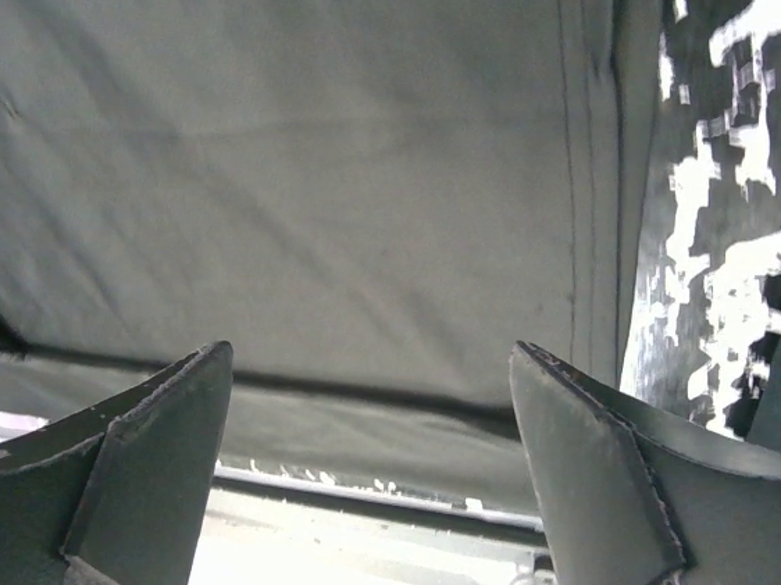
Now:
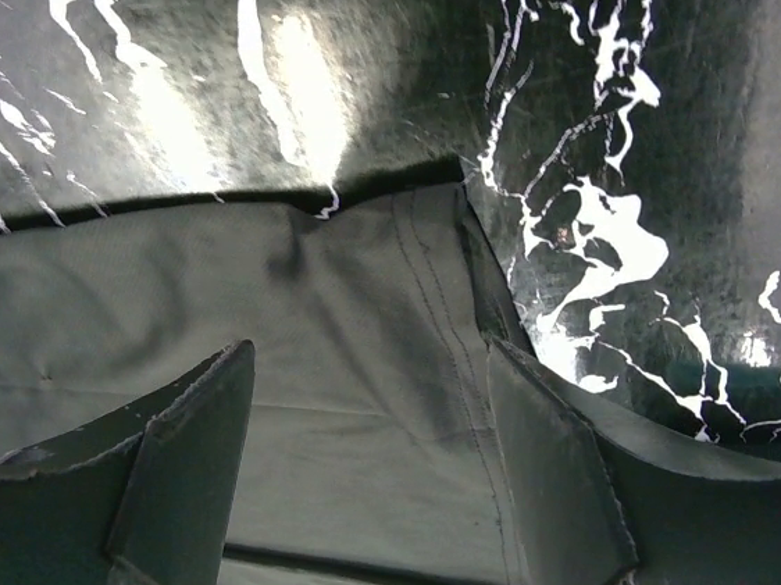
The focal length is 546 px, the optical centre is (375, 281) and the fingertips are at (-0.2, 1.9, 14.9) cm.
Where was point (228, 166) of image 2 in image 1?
out of view
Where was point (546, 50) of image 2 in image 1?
out of view
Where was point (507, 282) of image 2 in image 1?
out of view
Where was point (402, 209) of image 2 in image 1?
out of view
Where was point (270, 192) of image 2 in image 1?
out of view
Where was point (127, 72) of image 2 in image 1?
out of view
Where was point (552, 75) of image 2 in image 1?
out of view
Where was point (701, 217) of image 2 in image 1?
out of view
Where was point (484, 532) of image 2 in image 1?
[549, 321]
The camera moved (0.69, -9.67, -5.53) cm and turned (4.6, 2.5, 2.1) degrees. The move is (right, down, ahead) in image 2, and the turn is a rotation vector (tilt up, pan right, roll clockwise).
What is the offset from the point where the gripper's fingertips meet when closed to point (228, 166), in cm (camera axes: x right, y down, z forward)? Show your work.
In image 1: out of view, so can't triangulate
Estimated depth: about 17.2 cm
Right of the camera = (x - centre x) * depth / focal length = (228 - 375) * 17.2 / 546 = -4.6 cm
Down from the camera = (y - centre y) * depth / focal length = (166 - 281) * 17.2 / 546 = -3.6 cm
From the fingertips = (right, down, depth) - fingertips = (-4.6, -3.6, 17.2) - (-0.2, 1.9, 14.9) = (-4.4, -5.5, 2.3) cm
Between the fingers? no
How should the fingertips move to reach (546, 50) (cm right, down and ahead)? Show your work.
In image 1: out of view, so can't triangulate
Estimated depth: about 13.0 cm
Right of the camera = (x - centre x) * depth / focal length = (546 - 375) * 13.0 / 546 = 4.1 cm
Down from the camera = (y - centre y) * depth / focal length = (50 - 281) * 13.0 / 546 = -5.5 cm
From the fingertips = (right, down, depth) - fingertips = (4.1, -5.5, 13.0) - (-0.2, 1.9, 14.9) = (4.3, -7.4, -1.9) cm
Between the fingers? no
